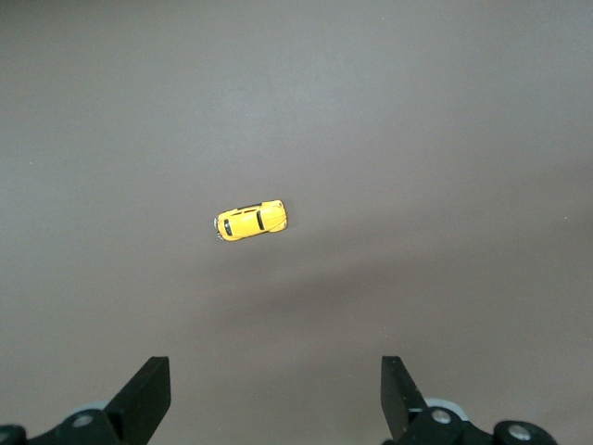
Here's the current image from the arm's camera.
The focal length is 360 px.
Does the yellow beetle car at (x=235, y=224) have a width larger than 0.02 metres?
Yes.
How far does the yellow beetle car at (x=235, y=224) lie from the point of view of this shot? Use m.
~0.535 metres.
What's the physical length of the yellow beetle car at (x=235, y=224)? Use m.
~0.108 metres.
